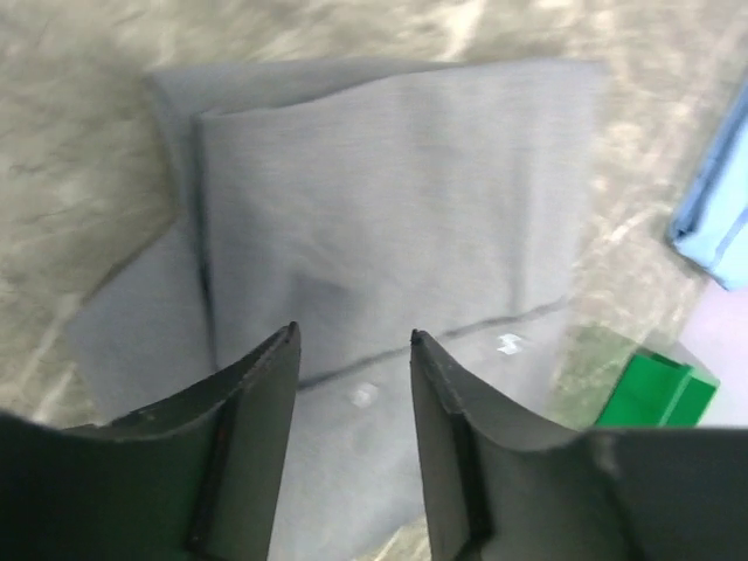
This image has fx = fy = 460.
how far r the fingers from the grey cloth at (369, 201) I estimate 0.069 metres.
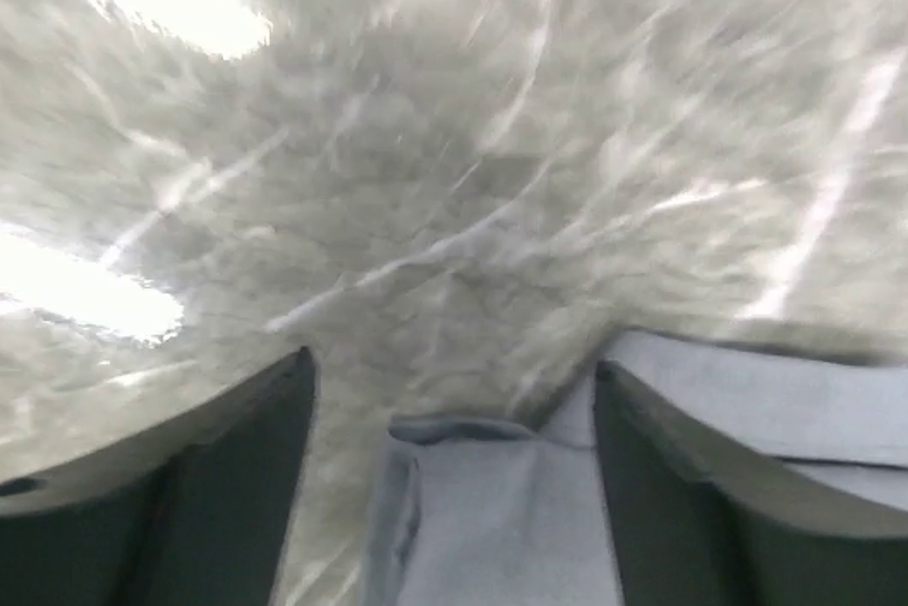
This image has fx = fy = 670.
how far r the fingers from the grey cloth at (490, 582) I estimate 0.107 metres.
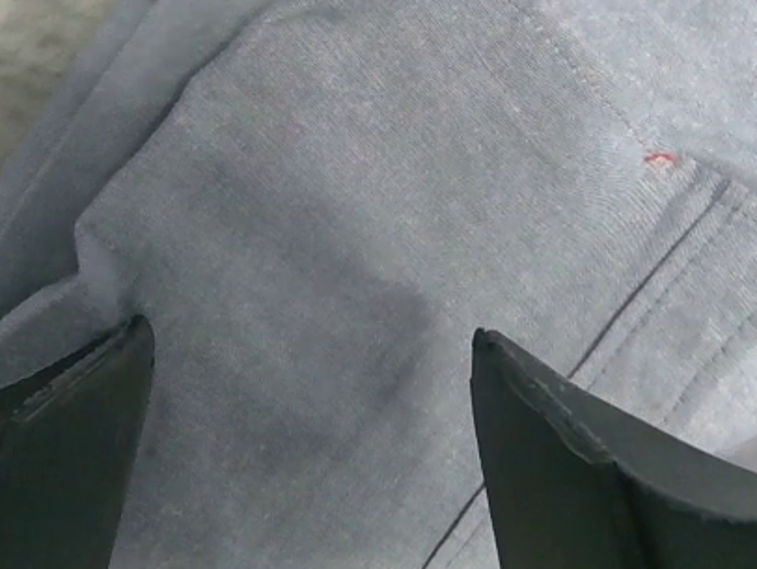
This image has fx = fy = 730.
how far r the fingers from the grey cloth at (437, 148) I estimate 0.048 metres.
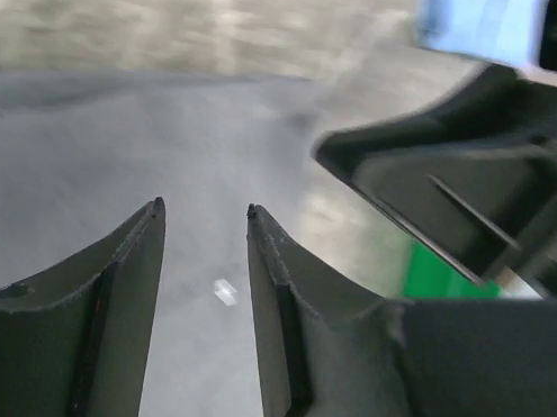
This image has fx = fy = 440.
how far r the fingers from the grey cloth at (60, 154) I estimate 0.093 metres.
